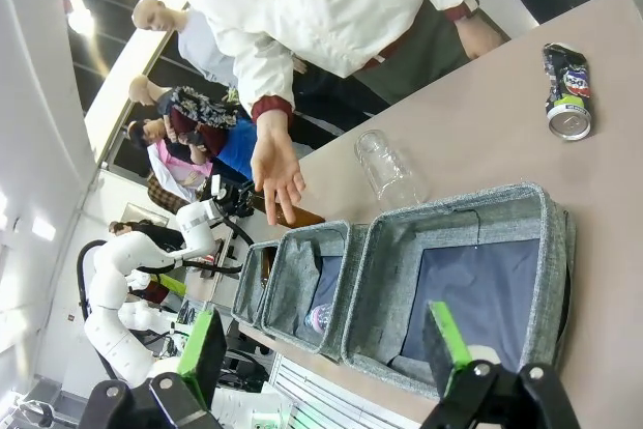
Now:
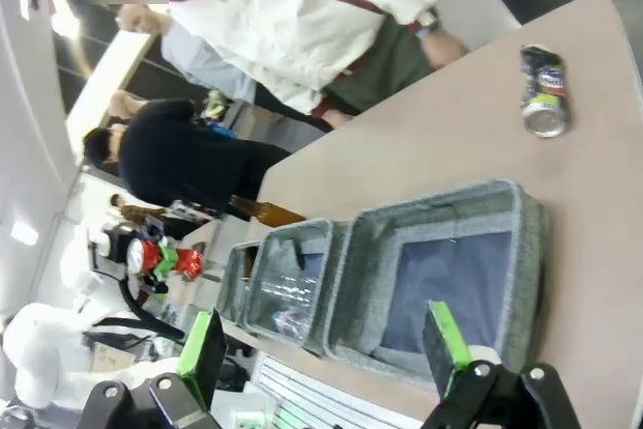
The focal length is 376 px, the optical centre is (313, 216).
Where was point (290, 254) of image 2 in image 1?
[308, 256]
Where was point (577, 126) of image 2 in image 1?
[602, 129]
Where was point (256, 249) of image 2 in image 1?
[274, 249]
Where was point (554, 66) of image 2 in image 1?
[579, 66]
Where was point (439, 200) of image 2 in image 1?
[461, 205]
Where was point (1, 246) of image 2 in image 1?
[19, 242]
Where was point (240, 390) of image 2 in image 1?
[258, 390]
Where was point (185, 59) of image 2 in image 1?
[202, 56]
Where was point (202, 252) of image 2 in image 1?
[221, 249]
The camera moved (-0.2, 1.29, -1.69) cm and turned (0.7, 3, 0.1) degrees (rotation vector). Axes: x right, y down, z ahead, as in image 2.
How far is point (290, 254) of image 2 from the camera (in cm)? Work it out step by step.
Match in image 1: (308, 256)
Lens distortion: small
Corrected for the turn = (308, 256) rotated by (-0.7, -3, -0.1) degrees = (288, 261)
Shift in y = 261 − 254 = 7 px, too small to triangulate
Depth by eye ≈ 84.8 cm
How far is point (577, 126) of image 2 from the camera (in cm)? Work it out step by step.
Match in image 1: (602, 129)
Lens distortion: too large to triangulate
Depth by eye ≈ 36.9 cm
